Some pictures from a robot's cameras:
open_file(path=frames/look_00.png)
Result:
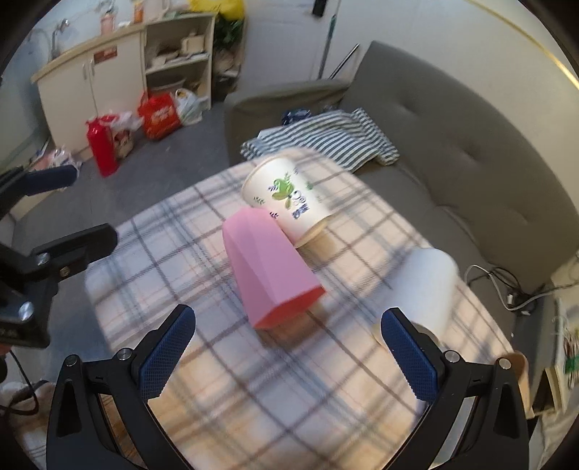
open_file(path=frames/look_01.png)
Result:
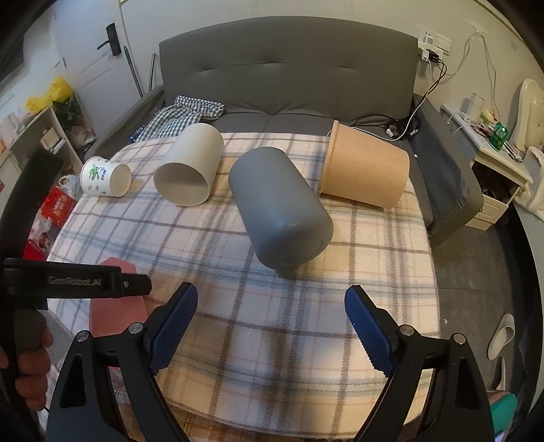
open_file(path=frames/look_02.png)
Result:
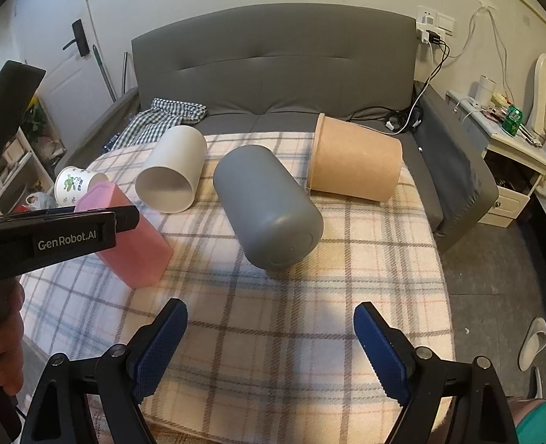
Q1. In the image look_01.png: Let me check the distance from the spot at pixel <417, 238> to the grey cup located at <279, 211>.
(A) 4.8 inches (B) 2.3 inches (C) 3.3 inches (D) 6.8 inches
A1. D

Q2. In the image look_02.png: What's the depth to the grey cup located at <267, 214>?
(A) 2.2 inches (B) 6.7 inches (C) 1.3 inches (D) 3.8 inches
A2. B

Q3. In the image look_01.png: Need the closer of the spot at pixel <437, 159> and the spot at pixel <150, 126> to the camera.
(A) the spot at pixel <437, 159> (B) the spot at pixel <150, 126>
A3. A

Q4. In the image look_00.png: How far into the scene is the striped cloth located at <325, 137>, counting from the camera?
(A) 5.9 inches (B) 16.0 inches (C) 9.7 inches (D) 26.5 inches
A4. D

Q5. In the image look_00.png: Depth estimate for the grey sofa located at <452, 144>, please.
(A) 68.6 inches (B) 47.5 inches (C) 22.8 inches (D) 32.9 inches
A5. C

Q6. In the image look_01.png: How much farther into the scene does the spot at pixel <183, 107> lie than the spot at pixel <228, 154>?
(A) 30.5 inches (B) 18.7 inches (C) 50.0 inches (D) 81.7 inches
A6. B

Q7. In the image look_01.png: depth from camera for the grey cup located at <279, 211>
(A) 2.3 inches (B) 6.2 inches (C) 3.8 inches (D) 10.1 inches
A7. B

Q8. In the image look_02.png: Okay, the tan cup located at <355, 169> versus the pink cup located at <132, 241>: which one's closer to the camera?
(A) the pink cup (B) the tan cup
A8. A

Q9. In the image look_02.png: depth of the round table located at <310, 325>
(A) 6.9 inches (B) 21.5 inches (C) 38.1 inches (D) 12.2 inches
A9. A

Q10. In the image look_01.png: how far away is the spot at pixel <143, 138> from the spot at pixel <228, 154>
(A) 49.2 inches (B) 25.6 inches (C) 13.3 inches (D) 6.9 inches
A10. B

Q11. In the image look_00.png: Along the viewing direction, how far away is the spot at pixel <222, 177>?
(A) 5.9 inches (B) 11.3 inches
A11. B

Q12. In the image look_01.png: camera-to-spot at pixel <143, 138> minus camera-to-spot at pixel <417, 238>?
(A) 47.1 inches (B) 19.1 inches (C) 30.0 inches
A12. B

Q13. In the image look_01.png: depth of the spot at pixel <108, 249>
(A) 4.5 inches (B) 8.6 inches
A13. B

